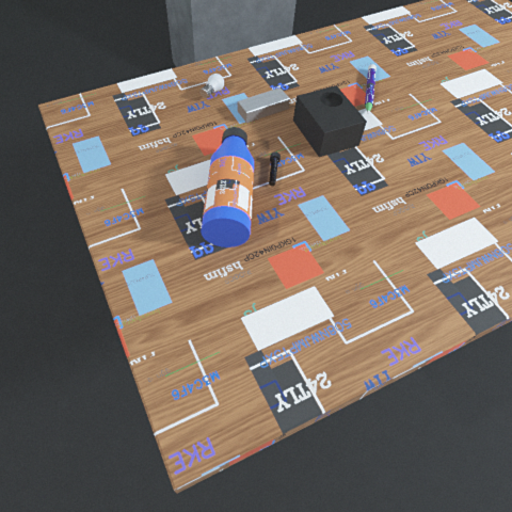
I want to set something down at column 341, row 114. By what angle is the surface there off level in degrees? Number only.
0

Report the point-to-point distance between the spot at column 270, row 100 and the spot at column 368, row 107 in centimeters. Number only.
12.9

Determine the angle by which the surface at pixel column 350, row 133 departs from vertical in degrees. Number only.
0

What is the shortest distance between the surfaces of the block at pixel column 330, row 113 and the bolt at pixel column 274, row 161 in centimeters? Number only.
4.6

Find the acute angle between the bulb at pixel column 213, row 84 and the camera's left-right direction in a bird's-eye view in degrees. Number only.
59

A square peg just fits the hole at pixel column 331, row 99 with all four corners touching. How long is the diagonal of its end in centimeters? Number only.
2.8

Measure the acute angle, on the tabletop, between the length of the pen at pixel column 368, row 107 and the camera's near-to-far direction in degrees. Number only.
7

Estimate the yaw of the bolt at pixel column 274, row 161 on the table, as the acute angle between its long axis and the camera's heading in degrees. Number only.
2

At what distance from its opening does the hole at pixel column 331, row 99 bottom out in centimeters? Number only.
0.8

